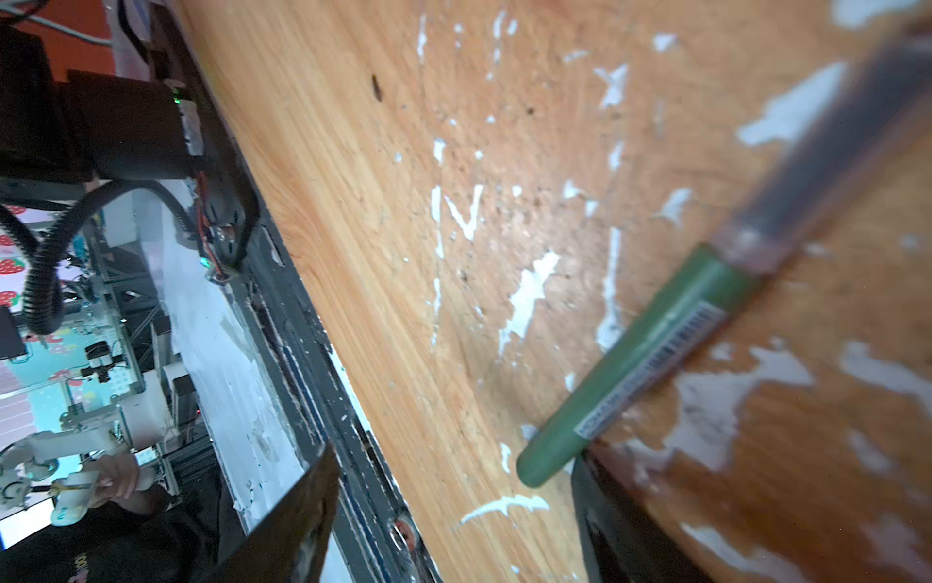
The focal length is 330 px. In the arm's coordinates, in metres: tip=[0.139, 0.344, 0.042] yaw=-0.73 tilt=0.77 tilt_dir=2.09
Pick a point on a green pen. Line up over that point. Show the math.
Green pen: pixel (630, 353)
Going straight down, the gripper lands at: (502, 422)
Offset right in the picture ≈ 0.038 m
Offset up in the picture ≈ 0.040 m
Picture right, in the arm's axes = (cos(yaw), sin(yaw)) = (cos(-0.73), sin(-0.73)) = (0.745, -0.667)
Picture up, in the arm's axes = (-sin(yaw), cos(yaw)) = (0.667, 0.745)
Move = offset right × picture right + offset up × picture up = 0.038 × (0.745, -0.667) + 0.040 × (0.667, 0.745) = (0.055, 0.004) m
Target = tip + move = (0.139, 0.344) + (0.055, 0.004) = (0.194, 0.348) m
Distance to move = √(0.055² + 0.004²) = 0.055 m
Lined up before the move (within 0.02 m)? 0.055 ≥ 0.02, so no
